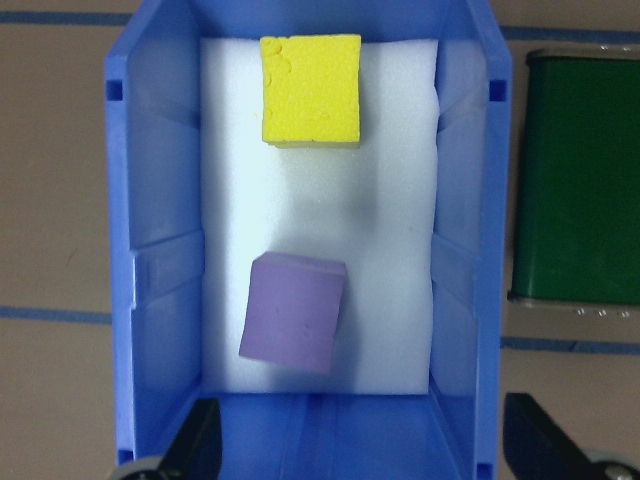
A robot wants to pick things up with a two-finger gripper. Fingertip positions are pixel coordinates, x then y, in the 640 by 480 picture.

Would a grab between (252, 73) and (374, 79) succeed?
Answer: Yes

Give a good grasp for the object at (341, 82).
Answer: [[254, 100], [375, 100]]

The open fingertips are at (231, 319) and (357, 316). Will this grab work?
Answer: Yes

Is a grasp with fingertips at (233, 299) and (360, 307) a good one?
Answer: Yes

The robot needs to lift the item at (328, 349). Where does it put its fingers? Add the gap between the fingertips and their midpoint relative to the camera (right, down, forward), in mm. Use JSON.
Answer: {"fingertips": [[239, 297], [353, 315]], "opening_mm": 79, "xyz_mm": [-19, 45, 314]}

